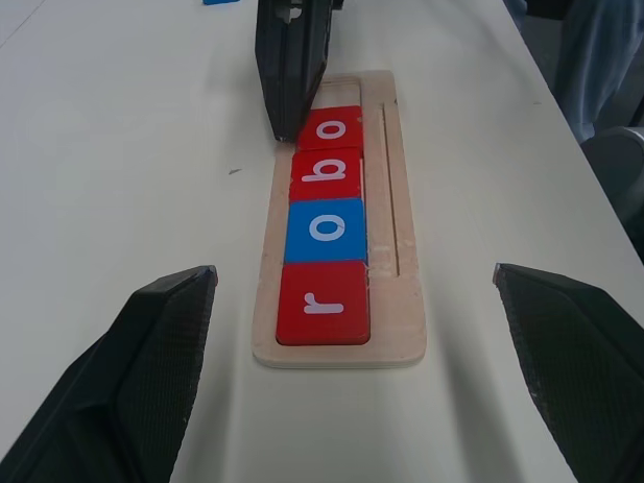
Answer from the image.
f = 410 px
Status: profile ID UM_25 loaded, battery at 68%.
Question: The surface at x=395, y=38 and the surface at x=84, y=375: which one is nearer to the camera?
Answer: The surface at x=84, y=375

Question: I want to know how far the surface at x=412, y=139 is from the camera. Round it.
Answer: 19 cm

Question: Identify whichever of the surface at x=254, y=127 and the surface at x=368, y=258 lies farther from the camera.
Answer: The surface at x=254, y=127

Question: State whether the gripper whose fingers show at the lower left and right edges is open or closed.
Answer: The gripper is open.

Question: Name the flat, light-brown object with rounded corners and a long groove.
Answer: A wooden tile holder

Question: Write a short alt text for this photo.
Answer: Lettered tiles sit in a wooden holder on a pale table, seen between two dark gripper fingers.

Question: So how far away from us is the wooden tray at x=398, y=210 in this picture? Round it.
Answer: 16 cm

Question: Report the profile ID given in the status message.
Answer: The profile ID is UM_25.

